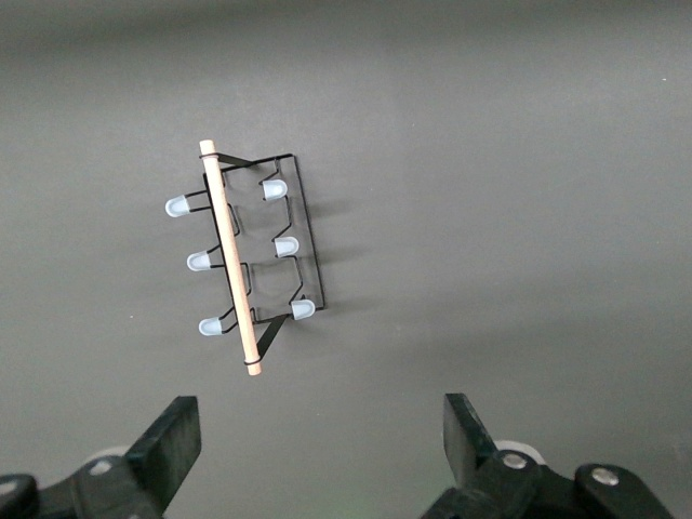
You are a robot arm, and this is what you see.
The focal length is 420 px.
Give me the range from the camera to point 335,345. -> 63.4 centimeters
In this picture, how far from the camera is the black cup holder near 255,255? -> 61.6 centimeters
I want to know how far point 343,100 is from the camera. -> 58.2 centimeters
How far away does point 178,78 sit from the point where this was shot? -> 58.0 centimeters
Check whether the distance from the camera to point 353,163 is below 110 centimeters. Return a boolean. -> True
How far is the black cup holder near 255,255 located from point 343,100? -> 25.4 centimeters
